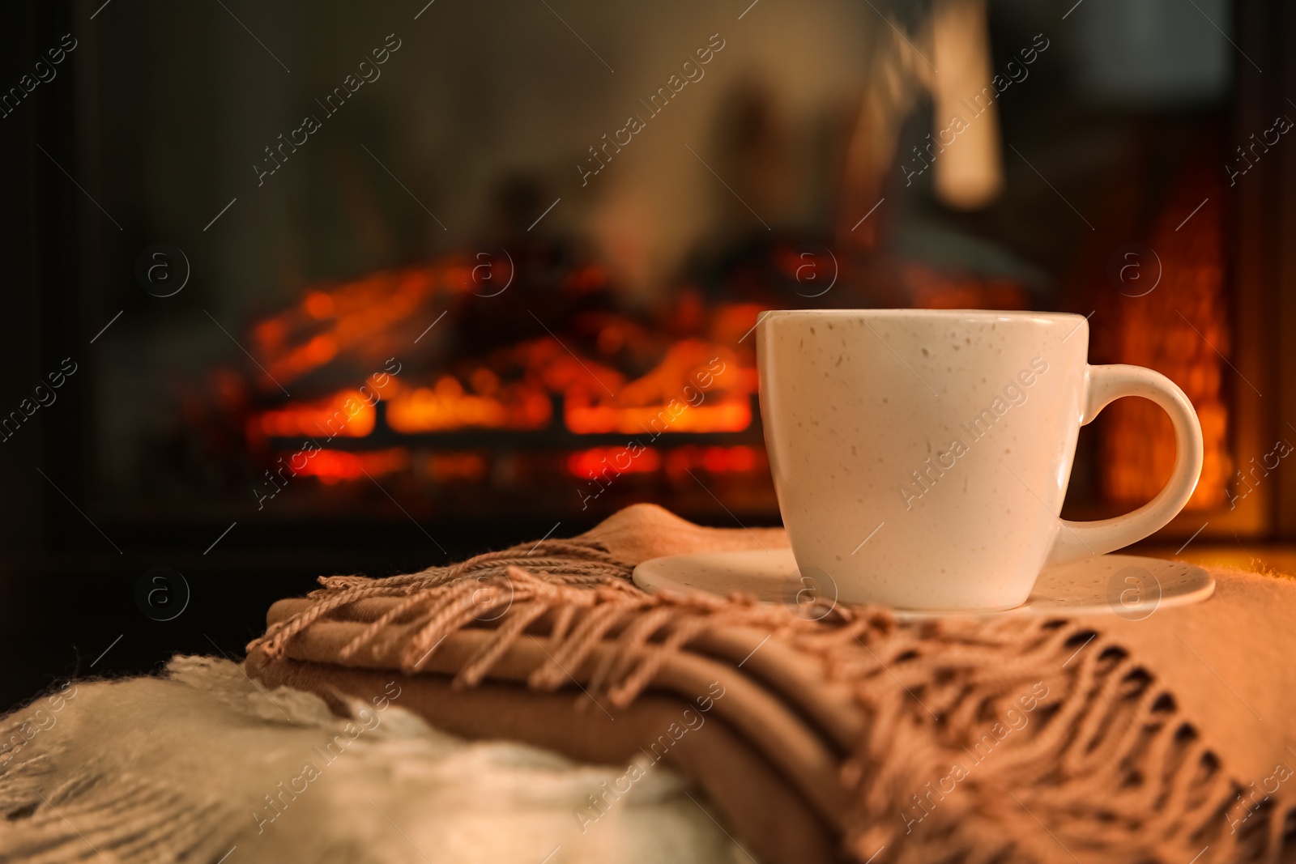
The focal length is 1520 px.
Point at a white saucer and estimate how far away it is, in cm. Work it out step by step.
Position in the image: (1050, 589)
Opposite edges: (634, 576), (1213, 589)
Size in the image = √((1213 - 634)² + (589 - 576)²) = 579 px
True size ≈ 15.6 cm
Distance = focal length × true size / size in the image = 1520 × 15.6 / 579 = 41.0 cm
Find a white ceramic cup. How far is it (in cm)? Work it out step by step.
Position in the image: (944, 449)
Opposite edges: (765, 434), (1200, 469)
Size in the image = √((1200 - 765)² + (469 - 434)²) = 436 px
True size ≈ 11.0 cm
Distance = focal length × true size / size in the image = 1520 × 11.0 / 436 = 38.3 cm
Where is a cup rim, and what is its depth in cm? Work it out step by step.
Position in the image: (927, 313)
Opposite edges: (761, 313), (1088, 319)
Size in the image = √((1088 - 761)² + (319 - 313)²) = 327 px
True size ≈ 8.2 cm
Distance = focal length × true size / size in the image = 1520 × 8.2 / 327 = 38.1 cm
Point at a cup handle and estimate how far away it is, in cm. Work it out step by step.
Position in the image: (1174, 487)
Opposite edges: (1105, 552), (1164, 376)
Size in the image = √((1164 - 1105)² + (552 - 376)²) = 186 px
True size ≈ 5.0 cm
Distance = focal length × true size / size in the image = 1520 × 5.0 / 186 = 40.9 cm
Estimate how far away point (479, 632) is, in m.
0.34
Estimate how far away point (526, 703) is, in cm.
32.9
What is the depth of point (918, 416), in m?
0.37
